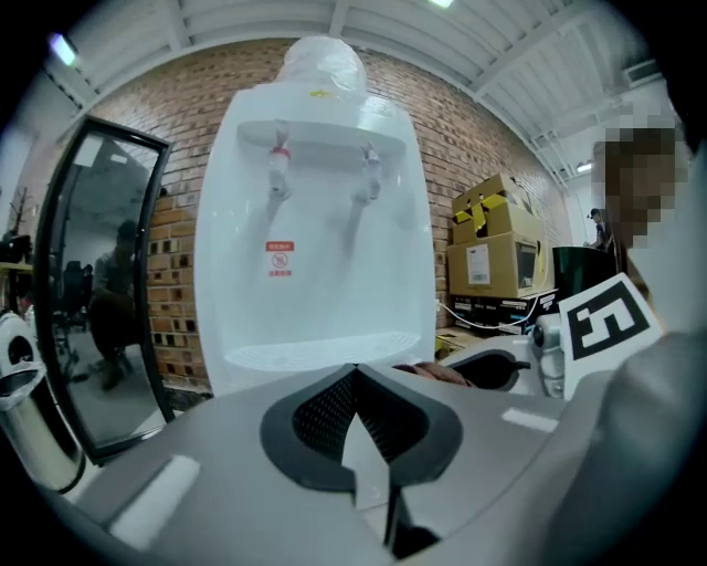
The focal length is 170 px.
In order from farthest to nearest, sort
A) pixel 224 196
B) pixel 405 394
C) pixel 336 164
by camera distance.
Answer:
pixel 336 164 → pixel 224 196 → pixel 405 394

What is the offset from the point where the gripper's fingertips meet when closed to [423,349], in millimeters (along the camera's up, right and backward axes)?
(-41, 91, -101)

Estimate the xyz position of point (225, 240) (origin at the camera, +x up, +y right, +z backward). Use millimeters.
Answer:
(47, -143, -160)

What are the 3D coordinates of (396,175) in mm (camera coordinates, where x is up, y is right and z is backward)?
(165, 68, -227)

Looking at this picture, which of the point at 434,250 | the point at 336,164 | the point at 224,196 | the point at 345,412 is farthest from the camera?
the point at 434,250

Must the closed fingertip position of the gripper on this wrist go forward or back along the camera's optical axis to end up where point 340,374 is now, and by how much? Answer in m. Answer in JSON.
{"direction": "back", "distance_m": 0.020}

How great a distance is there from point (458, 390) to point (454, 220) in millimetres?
830

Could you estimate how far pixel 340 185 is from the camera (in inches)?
8.35

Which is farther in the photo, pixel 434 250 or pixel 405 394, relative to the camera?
pixel 434 250

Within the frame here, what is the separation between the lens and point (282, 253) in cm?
19.2

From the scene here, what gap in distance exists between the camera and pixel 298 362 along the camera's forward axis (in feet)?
0.492

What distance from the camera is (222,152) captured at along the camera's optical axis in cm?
14.1

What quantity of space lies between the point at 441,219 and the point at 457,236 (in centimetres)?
12.6

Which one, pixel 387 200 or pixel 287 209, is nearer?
pixel 287 209

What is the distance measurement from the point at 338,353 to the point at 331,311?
0.054m

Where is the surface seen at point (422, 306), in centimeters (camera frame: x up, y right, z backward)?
(-3.3, 9.5, -21.3)

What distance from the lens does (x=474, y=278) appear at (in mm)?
580

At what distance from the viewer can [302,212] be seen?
198mm

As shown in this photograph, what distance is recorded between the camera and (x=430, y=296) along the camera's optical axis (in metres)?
0.215

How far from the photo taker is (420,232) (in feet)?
0.697

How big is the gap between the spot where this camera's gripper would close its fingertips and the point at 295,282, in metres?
0.126

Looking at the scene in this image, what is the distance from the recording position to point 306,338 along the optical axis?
0.196 m

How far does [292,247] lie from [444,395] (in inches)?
7.88

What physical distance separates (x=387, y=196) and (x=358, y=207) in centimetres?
5.1

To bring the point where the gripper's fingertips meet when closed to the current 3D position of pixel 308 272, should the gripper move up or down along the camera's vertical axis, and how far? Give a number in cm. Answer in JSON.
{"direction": "up", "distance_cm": 6.5}

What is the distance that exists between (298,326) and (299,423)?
0.147m

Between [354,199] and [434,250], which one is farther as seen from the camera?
[434,250]
